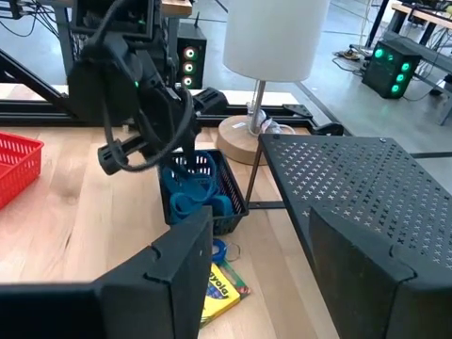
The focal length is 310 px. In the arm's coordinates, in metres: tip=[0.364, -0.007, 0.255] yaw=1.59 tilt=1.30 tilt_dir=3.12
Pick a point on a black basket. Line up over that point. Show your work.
Black basket: pixel (225, 222)
Spot straight below the gripper: below the picture
Gap right in the picture: about 0.005 m
Gap up in the picture: about 0.218 m
Picture right, in the arm's axes = (cos(yaw), sin(yaw)) = (cos(1.59), sin(1.59)) = (-0.019, 1.000)
Picture up, in the arm's axes = (-sin(yaw), cos(yaw)) = (-1.000, -0.019)
Move = gap right * picture right + gap up * picture up = 0.005 * (-0.019, 1.000) + 0.218 * (-1.000, -0.019) = (-0.218, 0.001) m
New position = tip + move = (0.364, -0.007) + (-0.218, 0.001) = (0.146, -0.006) m
Distance to move = sqrt((-0.218)^2 + 0.001^2) = 0.218 m
Lined up before the move (within 0.02 m)? 0.218 >= 0.02, so no
